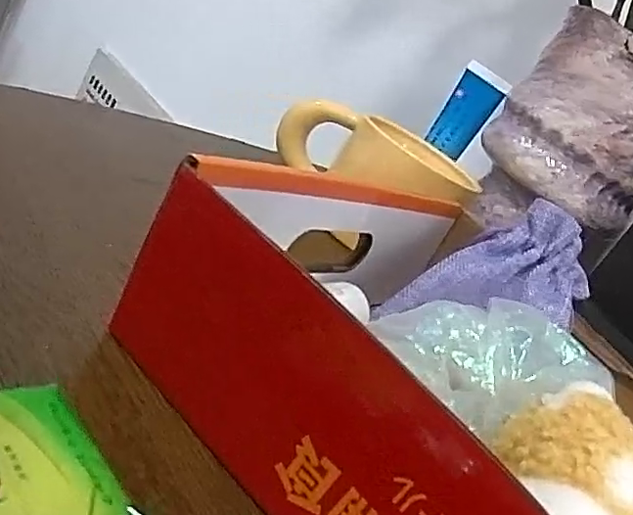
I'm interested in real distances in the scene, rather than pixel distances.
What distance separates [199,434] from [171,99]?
36.22 inches

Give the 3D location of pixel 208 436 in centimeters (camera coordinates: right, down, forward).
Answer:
(-3.5, 5.7, 22.8)

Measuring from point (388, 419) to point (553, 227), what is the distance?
21.7 centimetres

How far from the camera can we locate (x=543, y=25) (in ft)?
2.206

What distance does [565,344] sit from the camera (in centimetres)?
31.8

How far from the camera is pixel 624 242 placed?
0.467 meters

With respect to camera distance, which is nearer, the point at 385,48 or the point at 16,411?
the point at 16,411

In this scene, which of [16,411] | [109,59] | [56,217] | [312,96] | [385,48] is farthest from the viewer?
[109,59]

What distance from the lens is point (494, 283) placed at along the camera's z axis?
35.8cm

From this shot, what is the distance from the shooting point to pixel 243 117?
3.144 feet

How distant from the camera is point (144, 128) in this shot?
1.558ft

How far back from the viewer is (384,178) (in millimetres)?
464

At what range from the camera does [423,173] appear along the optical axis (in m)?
0.456

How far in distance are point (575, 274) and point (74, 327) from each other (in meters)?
0.257

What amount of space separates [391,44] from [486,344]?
22.79 inches

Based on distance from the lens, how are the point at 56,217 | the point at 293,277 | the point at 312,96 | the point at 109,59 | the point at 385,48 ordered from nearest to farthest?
the point at 293,277
the point at 56,217
the point at 385,48
the point at 312,96
the point at 109,59

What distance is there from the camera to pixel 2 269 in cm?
25.5

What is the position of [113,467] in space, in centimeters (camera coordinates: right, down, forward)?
(-5.9, 6.0, 19.9)

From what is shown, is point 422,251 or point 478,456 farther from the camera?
point 422,251

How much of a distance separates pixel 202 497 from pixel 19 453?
6.8cm

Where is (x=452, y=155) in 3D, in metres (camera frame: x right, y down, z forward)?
(0.116, -0.091, 0.618)

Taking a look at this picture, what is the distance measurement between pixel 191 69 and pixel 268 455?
93.2 cm
